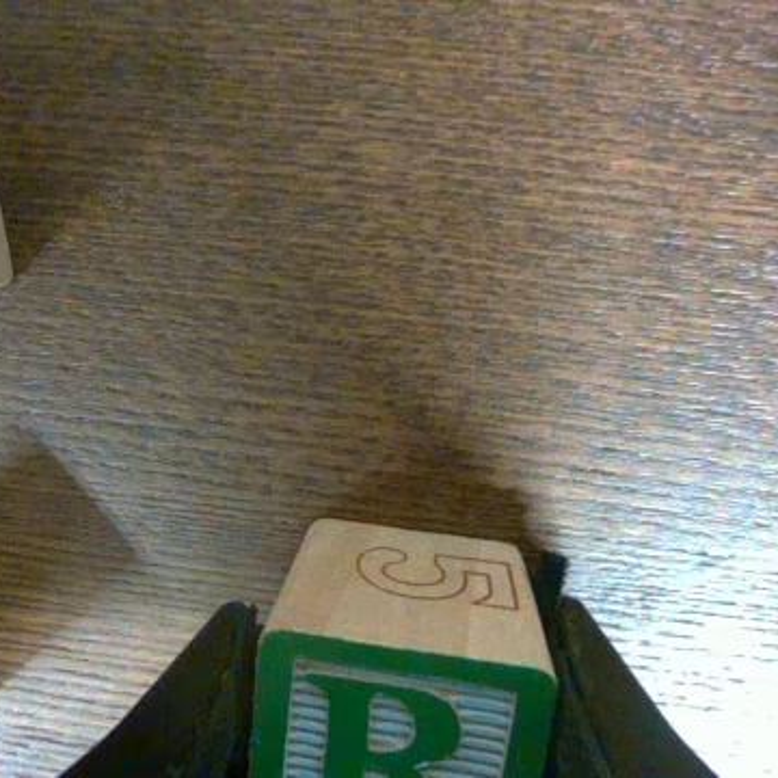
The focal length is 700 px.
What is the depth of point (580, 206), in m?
0.089
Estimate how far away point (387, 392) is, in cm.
9.7
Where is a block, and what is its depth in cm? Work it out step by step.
Location: (405, 681)
Opposite edges: (260, 649), (547, 649)
Size in pixels = 547 - 260 = 287 px
Actual size ≈ 2.9 cm
Distance = focal length * actual size / size in pixels = 700 * 2.9 / 287 = 7.1 cm
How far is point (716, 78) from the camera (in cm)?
8.5
